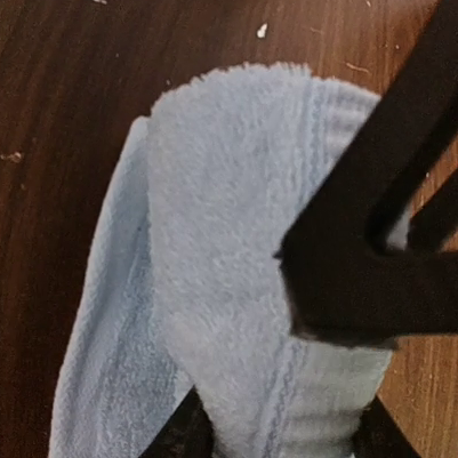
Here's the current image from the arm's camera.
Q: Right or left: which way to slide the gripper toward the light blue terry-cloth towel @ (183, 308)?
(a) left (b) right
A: a
